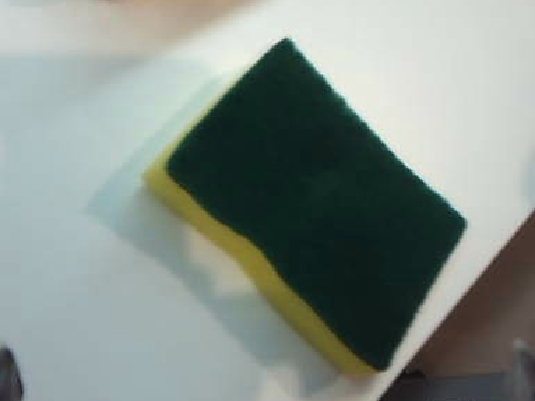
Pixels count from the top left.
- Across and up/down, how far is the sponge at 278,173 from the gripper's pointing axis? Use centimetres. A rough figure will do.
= left by 1; down by 4
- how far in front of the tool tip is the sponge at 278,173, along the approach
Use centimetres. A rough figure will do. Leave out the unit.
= 12
